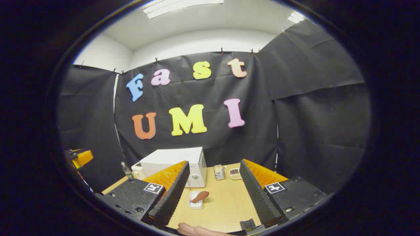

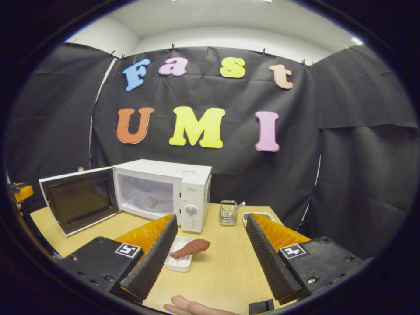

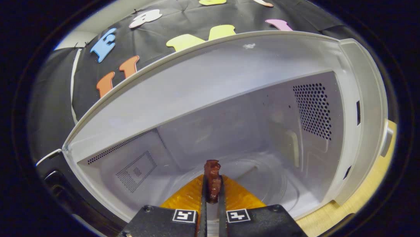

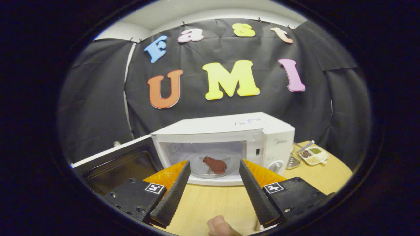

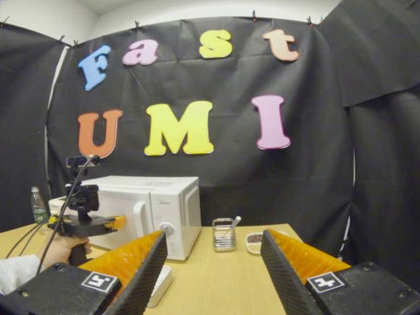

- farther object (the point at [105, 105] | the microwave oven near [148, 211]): point at [105, 105]
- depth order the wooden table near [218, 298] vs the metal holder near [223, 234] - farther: metal holder
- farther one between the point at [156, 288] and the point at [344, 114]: point at [344, 114]
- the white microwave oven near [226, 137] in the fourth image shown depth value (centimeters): 25.8
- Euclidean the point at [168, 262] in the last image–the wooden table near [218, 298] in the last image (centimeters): 22.4
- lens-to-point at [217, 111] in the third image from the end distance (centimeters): 28.3
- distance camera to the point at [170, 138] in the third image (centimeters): 30.0
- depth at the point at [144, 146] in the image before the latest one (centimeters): 25.4
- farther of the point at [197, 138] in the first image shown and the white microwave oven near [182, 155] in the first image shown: point at [197, 138] in the first image shown
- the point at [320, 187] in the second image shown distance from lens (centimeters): 75.2
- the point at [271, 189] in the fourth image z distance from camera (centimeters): 6.1
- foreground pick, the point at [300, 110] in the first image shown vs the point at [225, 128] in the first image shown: point at [300, 110] in the first image shown
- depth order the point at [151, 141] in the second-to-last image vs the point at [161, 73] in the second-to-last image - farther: point at [161, 73] in the second-to-last image
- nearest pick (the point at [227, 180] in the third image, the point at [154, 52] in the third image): point at [227, 180] in the third image
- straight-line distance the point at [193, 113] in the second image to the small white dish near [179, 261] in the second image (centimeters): 92.6
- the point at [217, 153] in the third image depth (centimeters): 29.9
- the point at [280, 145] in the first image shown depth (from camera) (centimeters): 92.3
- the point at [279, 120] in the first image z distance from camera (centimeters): 90.9
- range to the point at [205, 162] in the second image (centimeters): 91.5
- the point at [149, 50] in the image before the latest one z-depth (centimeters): 68.6
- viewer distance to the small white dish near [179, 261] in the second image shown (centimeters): 28.5
